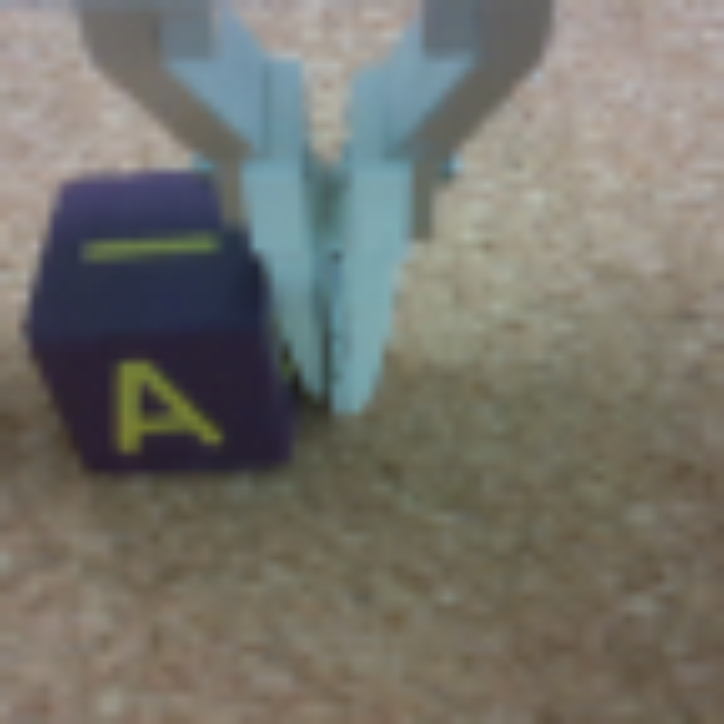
- Is the camera more than 12 inches away from the block at 145,346?
- No.
- The surface at 497,165 and the surface at 527,135: distance?
- Approximately 0.5 inches.
- The block at 145,346 is how far from the surface at 668,638?
- Approximately 3.4 inches.
- Which of the two, the surface at 226,367 or the surface at 497,367, is further from the camera?
- The surface at 497,367.
